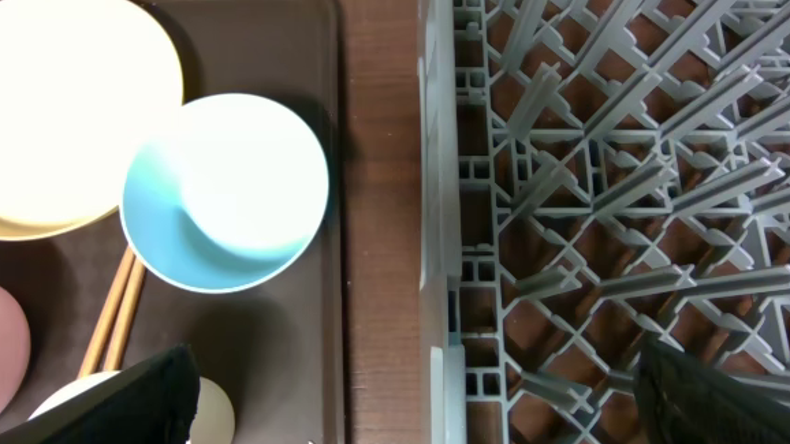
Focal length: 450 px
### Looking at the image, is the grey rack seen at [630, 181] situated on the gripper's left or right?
right

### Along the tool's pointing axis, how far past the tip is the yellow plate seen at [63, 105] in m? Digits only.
0.24

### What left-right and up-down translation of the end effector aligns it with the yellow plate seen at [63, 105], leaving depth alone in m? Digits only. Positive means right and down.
[-0.24, -0.02]

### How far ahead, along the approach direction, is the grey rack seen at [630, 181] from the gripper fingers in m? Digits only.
0.16

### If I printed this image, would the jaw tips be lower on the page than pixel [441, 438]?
no

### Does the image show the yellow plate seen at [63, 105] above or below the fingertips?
above

